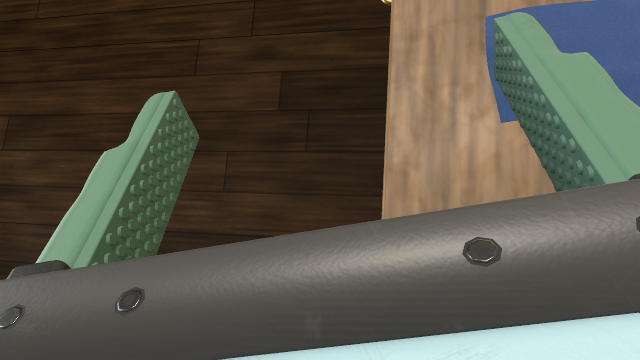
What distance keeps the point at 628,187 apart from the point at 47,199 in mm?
1724

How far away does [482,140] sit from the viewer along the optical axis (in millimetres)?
420

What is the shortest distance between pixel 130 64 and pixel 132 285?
1.641 meters

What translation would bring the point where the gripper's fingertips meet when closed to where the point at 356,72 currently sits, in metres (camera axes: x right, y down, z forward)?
(0.102, -0.281, 1.185)

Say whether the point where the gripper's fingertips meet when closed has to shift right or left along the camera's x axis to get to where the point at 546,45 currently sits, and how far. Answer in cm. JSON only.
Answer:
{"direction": "right", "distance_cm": 5.3}

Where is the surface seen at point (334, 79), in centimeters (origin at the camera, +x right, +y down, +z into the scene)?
(4.3, -29.5, 134.7)

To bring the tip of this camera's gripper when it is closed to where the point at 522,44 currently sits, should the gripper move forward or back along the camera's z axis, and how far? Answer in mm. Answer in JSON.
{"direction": "back", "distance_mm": 30}

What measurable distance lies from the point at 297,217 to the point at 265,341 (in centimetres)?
123.4

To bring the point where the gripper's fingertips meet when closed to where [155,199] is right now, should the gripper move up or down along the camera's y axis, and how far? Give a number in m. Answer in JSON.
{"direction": "down", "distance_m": 0.037}

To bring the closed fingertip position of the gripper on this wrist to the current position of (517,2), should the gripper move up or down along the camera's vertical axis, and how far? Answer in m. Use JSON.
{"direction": "up", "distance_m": 0.138}

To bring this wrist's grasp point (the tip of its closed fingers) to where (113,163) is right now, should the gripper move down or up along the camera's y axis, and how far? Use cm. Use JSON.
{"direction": "down", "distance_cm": 2.7}

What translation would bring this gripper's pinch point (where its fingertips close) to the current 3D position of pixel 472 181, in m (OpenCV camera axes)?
(0.134, 0.033, 0.265)

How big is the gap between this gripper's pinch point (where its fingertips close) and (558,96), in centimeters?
7.0

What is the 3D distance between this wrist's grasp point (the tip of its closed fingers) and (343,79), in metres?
1.221

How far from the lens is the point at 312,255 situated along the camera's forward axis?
0.066 metres

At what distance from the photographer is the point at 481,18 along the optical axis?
0.444 metres

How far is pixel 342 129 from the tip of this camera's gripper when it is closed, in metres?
1.166

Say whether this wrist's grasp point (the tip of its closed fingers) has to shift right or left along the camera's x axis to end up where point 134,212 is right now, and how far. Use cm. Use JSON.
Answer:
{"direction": "left", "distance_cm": 5.1}

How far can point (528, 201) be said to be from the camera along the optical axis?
63 mm

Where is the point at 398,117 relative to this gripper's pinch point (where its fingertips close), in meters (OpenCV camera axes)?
(0.072, -0.029, 0.294)
